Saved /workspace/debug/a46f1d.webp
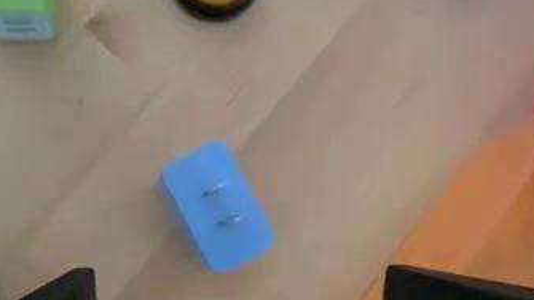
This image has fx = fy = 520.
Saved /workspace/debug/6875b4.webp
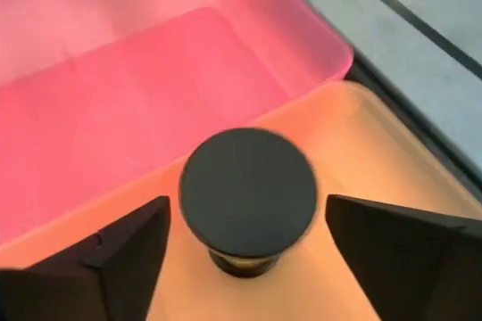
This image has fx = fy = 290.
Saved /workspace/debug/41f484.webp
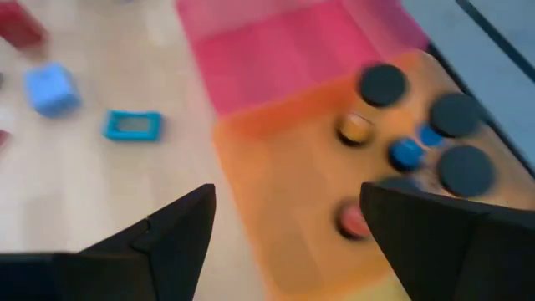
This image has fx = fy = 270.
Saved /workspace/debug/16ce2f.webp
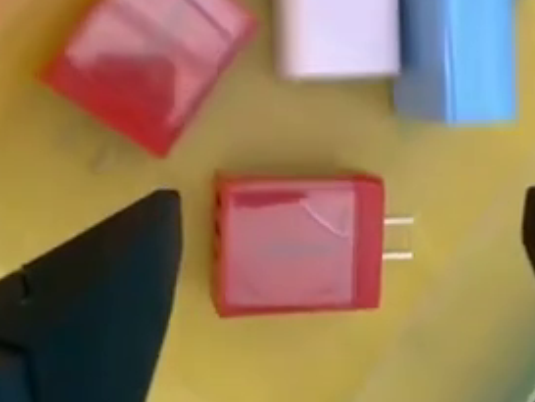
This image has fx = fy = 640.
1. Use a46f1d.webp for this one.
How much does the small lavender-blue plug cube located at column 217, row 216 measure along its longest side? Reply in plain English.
It's about 4.7 cm long.
